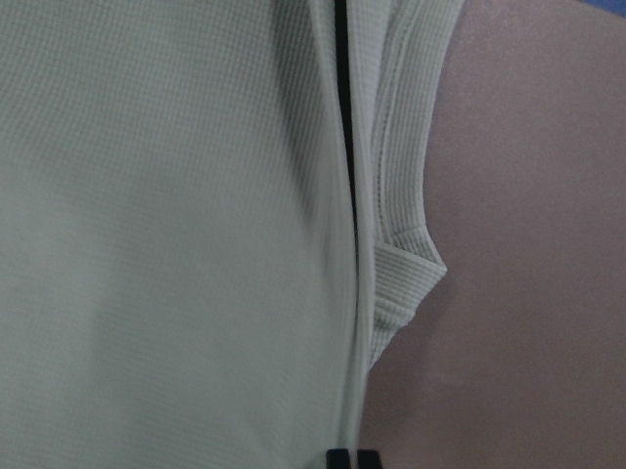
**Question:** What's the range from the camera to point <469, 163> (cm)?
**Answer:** 17.3 cm, roughly.

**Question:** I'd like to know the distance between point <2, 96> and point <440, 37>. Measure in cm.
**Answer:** Approximately 16.2 cm.

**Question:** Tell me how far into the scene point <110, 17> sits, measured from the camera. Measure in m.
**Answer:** About 0.163 m from the camera.

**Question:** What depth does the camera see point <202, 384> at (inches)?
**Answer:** Its depth is about 6.7 in.

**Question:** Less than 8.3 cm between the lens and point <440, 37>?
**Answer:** No.

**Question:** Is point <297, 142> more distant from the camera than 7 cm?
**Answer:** Yes.

